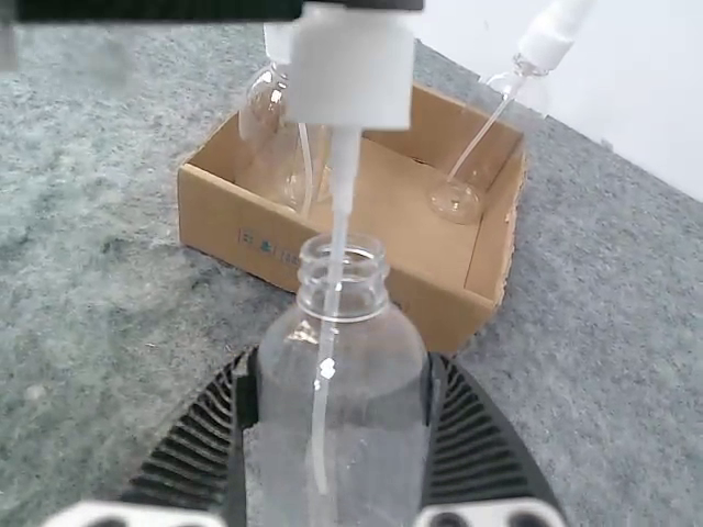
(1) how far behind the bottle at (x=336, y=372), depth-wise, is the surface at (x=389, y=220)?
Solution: Around 188 millimeters, I think.
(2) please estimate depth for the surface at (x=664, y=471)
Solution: Close to 252 millimeters.
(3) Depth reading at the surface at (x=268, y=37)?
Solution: It's roughly 192 millimeters from the lens.
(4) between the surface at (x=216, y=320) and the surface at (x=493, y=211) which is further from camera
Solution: It would be the surface at (x=493, y=211).
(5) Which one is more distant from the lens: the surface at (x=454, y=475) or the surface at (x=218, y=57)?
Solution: The surface at (x=218, y=57) is farther.
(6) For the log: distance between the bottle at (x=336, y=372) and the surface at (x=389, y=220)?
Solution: Close to 197 millimeters.
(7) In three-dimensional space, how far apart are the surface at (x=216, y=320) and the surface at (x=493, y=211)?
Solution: About 171 millimeters.
